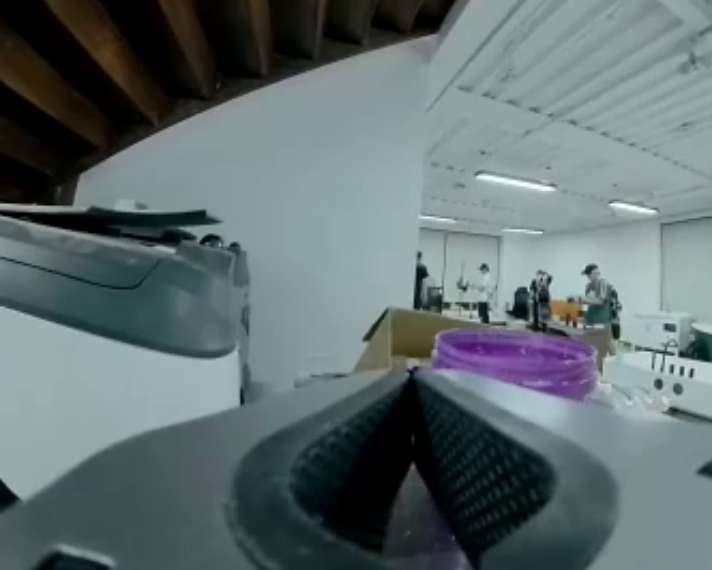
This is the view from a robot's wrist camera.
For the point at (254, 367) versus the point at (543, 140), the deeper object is the point at (543, 140).
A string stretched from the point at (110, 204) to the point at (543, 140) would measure 3.45 m.
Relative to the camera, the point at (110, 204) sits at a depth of 1.34 m.
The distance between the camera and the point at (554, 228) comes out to 4.73 m.
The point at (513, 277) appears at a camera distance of 5.47 m.
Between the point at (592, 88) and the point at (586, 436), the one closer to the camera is the point at (586, 436).
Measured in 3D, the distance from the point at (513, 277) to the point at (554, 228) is 1.18 m.
